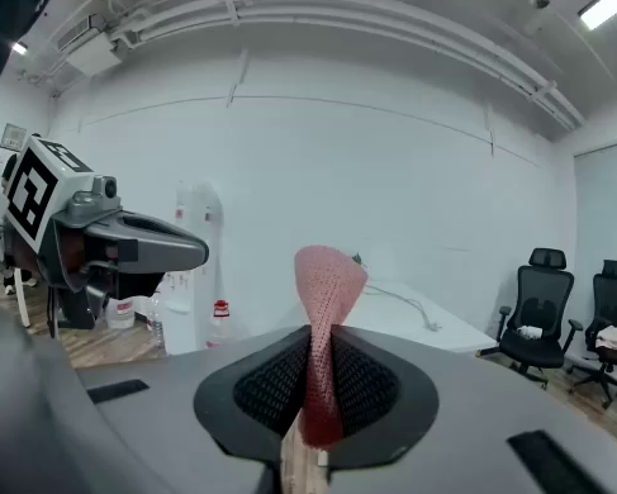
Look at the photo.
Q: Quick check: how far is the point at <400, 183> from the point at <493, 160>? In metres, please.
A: Somewhere around 1.080 metres.
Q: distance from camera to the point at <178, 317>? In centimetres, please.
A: Roughly 122.8 centimetres.
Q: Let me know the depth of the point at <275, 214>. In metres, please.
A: Approximately 1.428 metres.
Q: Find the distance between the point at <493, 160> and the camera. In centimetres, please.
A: Around 124.0 centimetres.
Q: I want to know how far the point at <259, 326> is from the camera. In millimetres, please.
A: It's roughly 1513 millimetres from the lens.
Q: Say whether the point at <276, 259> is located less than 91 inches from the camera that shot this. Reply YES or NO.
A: YES
